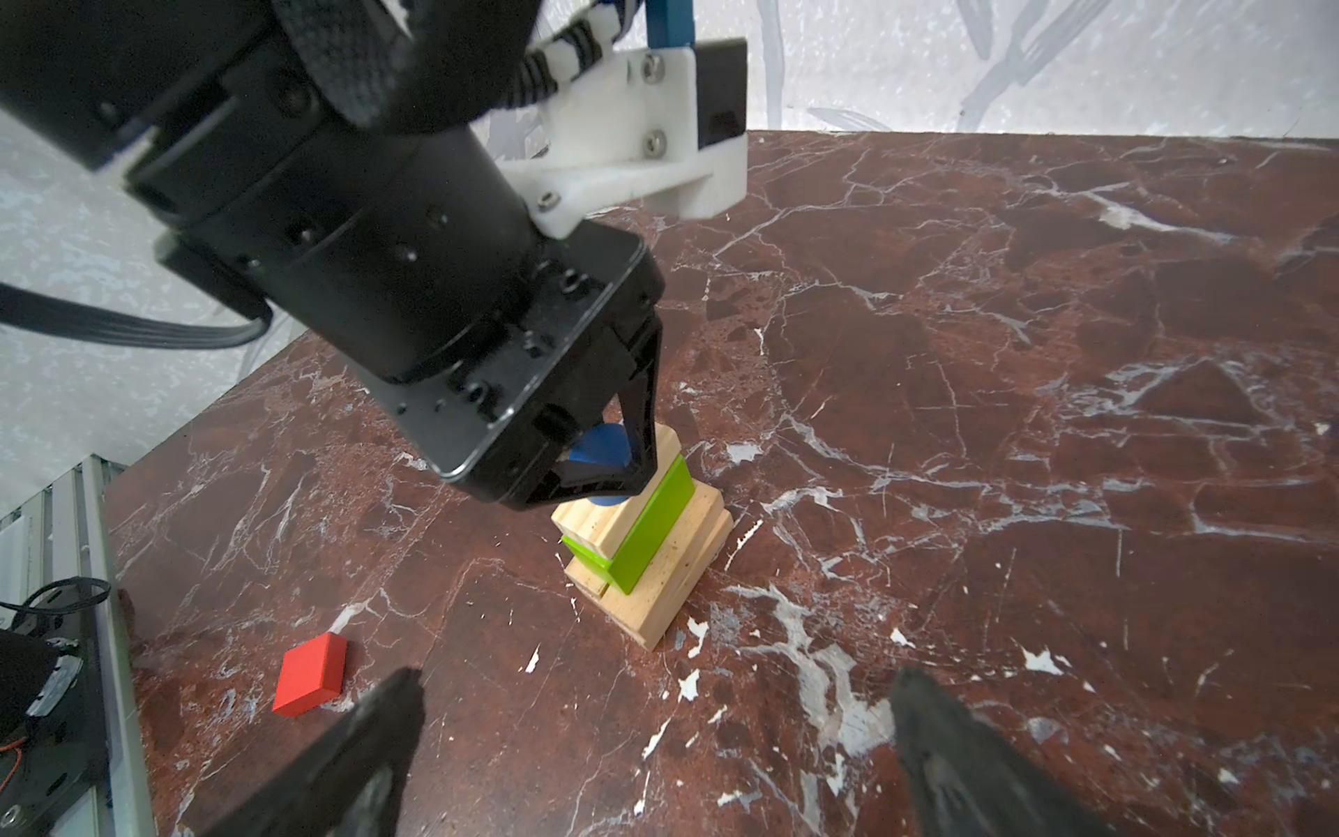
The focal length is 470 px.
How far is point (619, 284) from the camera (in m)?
0.10
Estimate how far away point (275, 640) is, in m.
0.30
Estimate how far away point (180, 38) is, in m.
0.07
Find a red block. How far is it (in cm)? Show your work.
Pixel: (312, 674)
Edge pixels: (281, 669), (344, 682)
Size in the image = sqrt((344 - 281)**2 + (682 - 669)**2) = 64 px
True size ~ 3.7 cm
Depth = focal length * true size / size in the image = 470 * 3.7 / 64 = 27.2 cm
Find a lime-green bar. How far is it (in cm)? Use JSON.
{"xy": [653, 524], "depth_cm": 21.9}
